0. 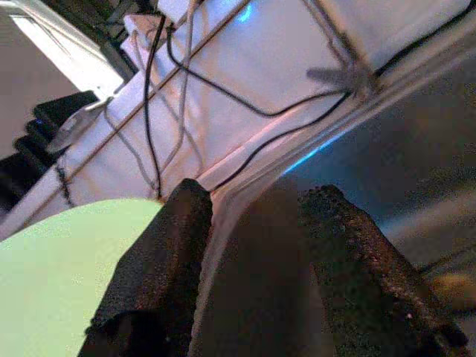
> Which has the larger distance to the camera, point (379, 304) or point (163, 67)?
point (163, 67)
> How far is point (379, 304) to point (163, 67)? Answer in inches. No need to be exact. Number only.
18
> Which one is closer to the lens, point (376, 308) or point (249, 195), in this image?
point (376, 308)
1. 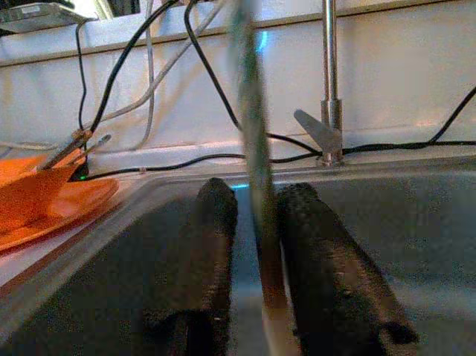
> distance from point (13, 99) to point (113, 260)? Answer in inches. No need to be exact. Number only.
16
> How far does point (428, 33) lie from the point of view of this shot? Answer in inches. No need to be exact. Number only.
16
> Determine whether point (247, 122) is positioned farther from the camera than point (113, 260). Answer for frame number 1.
No.
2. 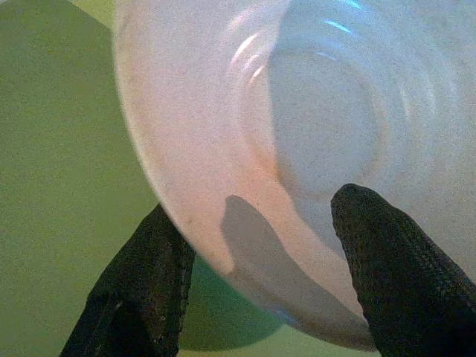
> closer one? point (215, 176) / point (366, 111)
point (215, 176)
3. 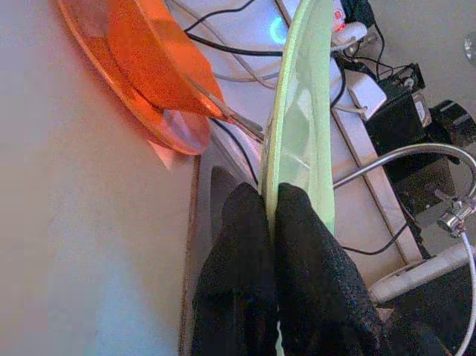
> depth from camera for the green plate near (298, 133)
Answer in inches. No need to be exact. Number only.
7
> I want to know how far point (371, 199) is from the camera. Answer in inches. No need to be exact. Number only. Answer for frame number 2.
3
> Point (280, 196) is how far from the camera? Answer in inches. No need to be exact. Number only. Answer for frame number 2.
5
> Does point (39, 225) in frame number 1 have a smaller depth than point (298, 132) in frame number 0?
Yes.
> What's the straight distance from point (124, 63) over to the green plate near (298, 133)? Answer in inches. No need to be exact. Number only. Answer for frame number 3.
6
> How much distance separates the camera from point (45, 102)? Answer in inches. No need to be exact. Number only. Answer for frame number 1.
20
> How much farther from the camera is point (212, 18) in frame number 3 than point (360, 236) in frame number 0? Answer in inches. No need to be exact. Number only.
15
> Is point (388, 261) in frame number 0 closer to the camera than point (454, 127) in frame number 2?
Yes.
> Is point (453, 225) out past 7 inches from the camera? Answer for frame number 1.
Yes.
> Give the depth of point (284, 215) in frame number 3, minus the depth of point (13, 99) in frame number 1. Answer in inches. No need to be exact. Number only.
-17
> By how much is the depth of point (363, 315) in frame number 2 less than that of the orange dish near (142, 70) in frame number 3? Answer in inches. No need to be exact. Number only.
7
